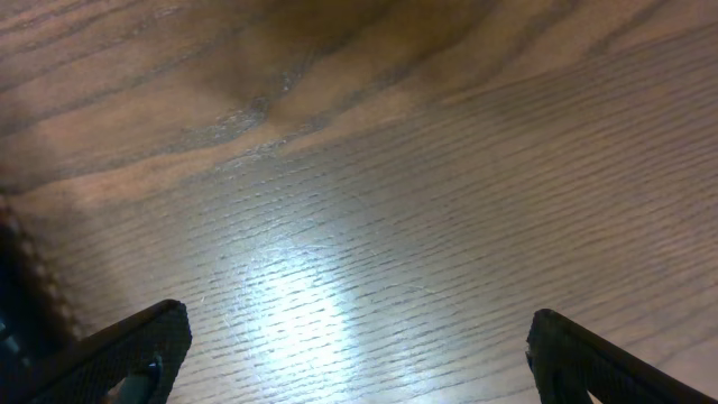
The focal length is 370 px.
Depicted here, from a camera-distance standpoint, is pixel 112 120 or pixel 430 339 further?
pixel 430 339

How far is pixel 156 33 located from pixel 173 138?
45 millimetres

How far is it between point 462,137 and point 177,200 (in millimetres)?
136

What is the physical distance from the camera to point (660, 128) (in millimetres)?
166

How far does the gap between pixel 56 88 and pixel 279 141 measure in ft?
0.328

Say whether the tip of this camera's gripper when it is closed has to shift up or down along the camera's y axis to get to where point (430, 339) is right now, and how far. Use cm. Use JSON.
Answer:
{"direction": "down", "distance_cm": 3.8}

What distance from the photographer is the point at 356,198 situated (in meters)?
0.172

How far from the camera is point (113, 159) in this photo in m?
0.167

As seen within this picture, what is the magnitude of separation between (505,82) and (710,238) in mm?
132

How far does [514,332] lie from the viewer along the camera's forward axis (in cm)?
19.1

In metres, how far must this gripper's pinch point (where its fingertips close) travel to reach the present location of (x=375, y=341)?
0.105

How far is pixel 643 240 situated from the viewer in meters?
0.179

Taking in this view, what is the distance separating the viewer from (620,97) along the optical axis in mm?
162

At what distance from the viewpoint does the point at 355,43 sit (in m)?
0.155

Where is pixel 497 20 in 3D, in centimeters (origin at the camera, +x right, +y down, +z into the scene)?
(6.0, -7.7, 15.4)

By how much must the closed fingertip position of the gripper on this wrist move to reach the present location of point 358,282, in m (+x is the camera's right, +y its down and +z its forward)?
(0.002, 0.006, 0.088)

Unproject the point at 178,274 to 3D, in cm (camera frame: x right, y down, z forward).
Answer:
(-8.8, 3.7, 18.1)

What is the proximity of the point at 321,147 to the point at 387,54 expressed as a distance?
0.050 metres

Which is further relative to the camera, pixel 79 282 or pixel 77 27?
pixel 79 282

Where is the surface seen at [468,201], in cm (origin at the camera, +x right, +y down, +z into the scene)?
(5.4, 0.0, 17.3)

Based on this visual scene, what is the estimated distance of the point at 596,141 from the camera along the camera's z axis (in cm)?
16.7

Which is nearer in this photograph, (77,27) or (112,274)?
(77,27)

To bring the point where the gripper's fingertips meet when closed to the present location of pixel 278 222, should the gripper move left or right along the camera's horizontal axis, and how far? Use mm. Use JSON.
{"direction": "left", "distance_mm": 37}

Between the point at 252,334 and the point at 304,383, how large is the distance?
4.0cm

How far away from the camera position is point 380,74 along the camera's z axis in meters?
0.159
